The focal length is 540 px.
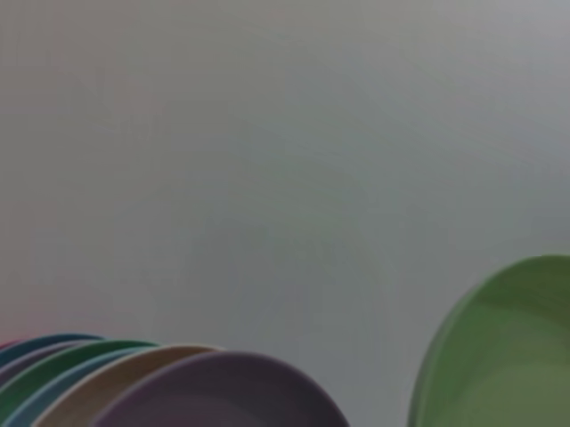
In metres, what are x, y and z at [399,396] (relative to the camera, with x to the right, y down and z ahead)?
(0.101, 0.152, 0.458)

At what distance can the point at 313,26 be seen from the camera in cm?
49.8

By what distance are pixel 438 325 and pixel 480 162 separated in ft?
0.522

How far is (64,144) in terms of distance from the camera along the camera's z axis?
435mm

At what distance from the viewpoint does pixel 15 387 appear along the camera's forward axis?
278mm

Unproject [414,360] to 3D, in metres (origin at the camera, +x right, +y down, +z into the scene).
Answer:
(0.116, 0.124, 0.466)

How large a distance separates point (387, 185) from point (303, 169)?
0.079m

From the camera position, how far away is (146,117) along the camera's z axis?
459mm

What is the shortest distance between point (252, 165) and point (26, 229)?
186mm

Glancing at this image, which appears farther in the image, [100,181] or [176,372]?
[100,181]

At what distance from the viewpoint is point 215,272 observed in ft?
1.468

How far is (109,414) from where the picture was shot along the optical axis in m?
0.209

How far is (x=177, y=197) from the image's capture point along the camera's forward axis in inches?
17.91

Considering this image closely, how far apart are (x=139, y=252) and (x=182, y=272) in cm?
3.8

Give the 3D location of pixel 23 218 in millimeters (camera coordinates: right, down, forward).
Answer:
(-195, 2, 418)

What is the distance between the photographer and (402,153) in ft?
1.644

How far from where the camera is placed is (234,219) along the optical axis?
1.507 feet

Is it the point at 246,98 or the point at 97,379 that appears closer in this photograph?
the point at 97,379

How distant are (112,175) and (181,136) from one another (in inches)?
2.60

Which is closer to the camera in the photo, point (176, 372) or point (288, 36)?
point (176, 372)

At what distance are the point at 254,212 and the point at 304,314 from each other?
0.096 meters
